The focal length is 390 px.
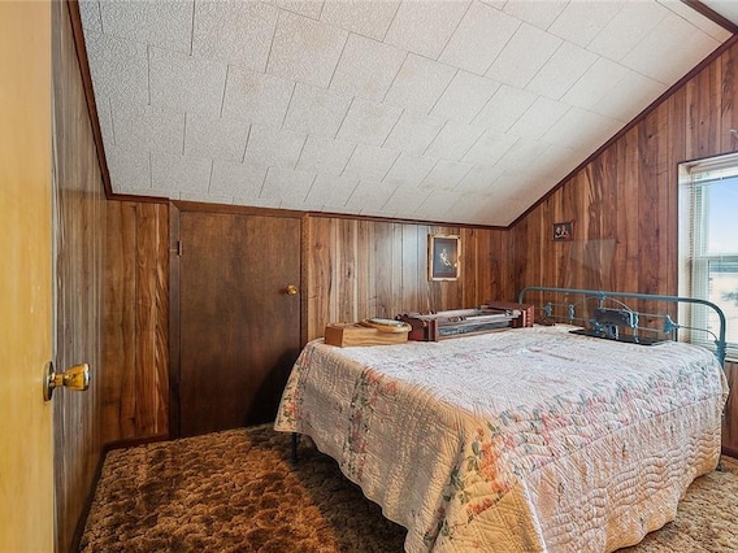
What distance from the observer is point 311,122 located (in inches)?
81.3

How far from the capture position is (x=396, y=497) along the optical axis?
1.32 m

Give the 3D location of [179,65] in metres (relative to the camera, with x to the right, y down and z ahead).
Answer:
(-0.79, -0.88, 1.66)

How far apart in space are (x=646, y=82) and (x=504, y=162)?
3.03 feet

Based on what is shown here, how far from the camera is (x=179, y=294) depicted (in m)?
2.52

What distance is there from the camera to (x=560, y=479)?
46.7 inches

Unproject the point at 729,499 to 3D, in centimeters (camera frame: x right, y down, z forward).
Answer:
(172, 106, 183)

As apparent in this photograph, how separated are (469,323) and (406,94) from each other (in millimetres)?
1355

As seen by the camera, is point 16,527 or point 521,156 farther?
point 521,156

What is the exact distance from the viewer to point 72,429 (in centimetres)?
141

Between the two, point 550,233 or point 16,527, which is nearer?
point 16,527

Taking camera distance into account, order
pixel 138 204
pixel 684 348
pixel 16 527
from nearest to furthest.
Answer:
1. pixel 16 527
2. pixel 684 348
3. pixel 138 204

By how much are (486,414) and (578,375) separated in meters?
0.62

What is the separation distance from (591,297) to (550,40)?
76.2 inches

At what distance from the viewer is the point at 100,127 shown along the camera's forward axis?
1.87m

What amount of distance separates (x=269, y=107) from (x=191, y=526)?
6.33ft

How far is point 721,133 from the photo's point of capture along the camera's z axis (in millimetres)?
2299

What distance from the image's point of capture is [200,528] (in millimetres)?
1660

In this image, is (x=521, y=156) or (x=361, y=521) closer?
(x=361, y=521)

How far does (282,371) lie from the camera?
2.81m

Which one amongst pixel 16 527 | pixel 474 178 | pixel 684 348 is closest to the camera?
pixel 16 527

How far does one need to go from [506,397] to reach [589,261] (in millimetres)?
2179

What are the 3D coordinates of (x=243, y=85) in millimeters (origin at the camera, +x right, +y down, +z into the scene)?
(-571, -874, 1798)
